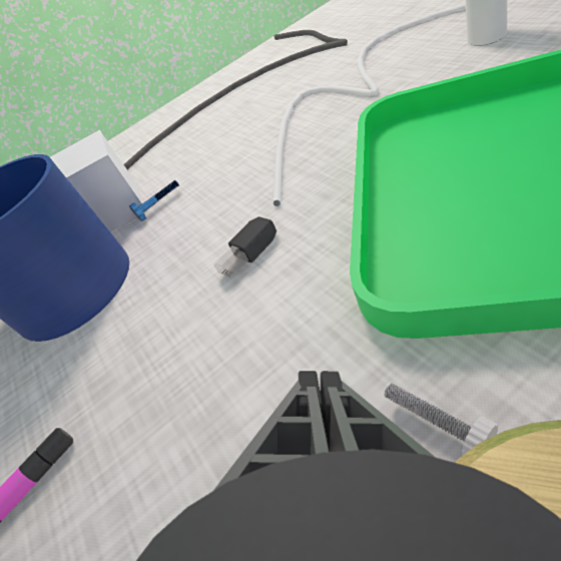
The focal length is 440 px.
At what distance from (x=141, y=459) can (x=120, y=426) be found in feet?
0.08

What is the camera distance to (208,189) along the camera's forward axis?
0.33 meters

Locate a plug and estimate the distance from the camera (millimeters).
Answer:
(246,245), 244 millimeters

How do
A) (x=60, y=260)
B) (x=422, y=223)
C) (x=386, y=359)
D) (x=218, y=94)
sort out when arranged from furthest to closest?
1. (x=218, y=94)
2. (x=60, y=260)
3. (x=422, y=223)
4. (x=386, y=359)

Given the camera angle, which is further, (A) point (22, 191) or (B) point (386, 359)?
(A) point (22, 191)

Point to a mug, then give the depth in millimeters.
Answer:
(52,252), 239 millimeters

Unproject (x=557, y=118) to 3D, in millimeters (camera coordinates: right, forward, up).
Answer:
(151, 241, 88)

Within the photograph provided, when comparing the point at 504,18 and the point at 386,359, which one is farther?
the point at 504,18

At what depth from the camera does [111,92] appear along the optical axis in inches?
25.25

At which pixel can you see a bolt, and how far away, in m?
(443, 419), 0.148 m

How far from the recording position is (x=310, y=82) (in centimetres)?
39.3

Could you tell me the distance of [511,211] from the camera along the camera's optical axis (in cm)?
20.8

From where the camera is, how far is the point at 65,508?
185 mm

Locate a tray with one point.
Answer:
(461, 204)

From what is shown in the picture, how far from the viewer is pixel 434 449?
152 mm

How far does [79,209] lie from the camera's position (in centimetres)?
25.6

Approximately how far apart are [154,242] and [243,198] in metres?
0.07

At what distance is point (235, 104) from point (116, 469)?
13.20 inches

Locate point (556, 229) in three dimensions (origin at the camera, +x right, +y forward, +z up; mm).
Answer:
(119, 192, 22)

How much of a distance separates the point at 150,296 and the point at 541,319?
0.656ft

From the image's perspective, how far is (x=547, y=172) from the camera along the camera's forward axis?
0.711 ft
